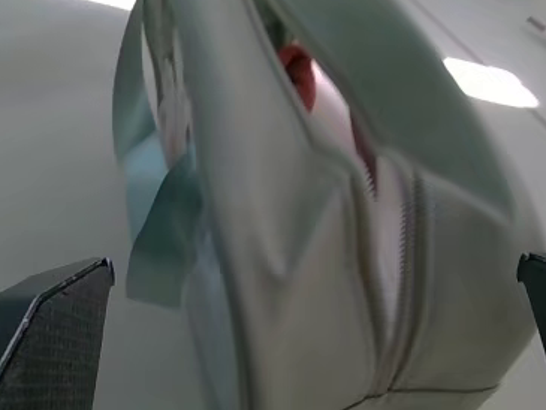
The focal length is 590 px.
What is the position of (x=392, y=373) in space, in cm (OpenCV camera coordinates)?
(3.2, 4.5, 15.8)

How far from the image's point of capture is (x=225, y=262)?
5.35 inches

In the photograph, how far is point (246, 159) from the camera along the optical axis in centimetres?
15.0

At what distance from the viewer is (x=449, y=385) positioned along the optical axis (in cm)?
16.9

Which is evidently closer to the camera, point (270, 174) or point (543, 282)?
point (543, 282)

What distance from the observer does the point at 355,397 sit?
159mm

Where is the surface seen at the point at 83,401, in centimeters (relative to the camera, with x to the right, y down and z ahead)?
(-2.7, 2.8, 8.1)

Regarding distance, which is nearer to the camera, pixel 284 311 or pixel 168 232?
pixel 284 311

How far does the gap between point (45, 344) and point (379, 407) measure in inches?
4.77

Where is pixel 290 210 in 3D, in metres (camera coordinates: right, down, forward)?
(0.004, 0.001, 0.142)

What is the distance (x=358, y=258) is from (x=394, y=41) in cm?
8.6

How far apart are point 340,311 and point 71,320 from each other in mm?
79

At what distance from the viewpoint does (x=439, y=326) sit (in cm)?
15.0

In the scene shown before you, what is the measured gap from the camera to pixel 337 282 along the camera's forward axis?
141 millimetres

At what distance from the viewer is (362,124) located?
0.17m

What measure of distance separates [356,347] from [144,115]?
0.16 metres

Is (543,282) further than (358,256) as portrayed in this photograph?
No

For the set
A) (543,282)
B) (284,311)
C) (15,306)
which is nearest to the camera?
(15,306)

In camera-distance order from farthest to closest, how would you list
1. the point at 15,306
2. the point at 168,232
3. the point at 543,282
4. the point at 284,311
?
the point at 168,232, the point at 284,311, the point at 543,282, the point at 15,306

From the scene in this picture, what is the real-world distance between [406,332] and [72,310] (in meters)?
0.10

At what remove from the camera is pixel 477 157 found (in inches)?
5.97

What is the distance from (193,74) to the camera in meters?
0.17

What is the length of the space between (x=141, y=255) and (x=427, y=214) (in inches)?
3.42
